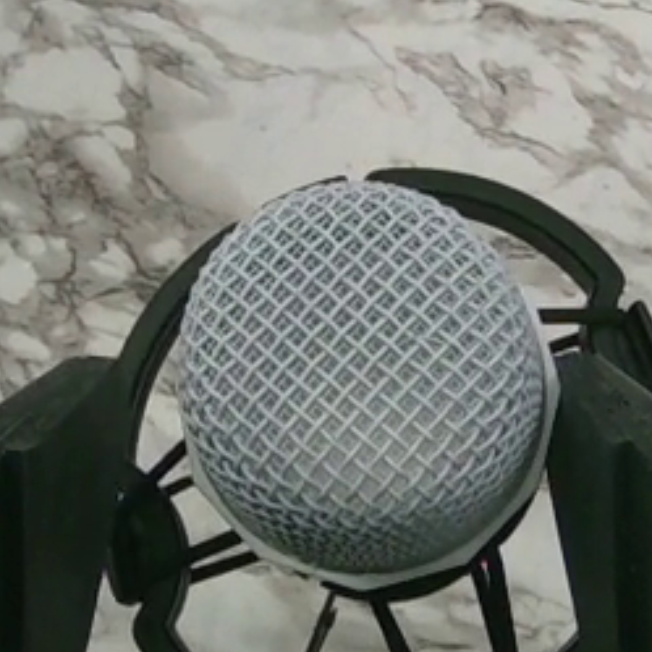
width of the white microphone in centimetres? Approximately 4.7 centimetres.
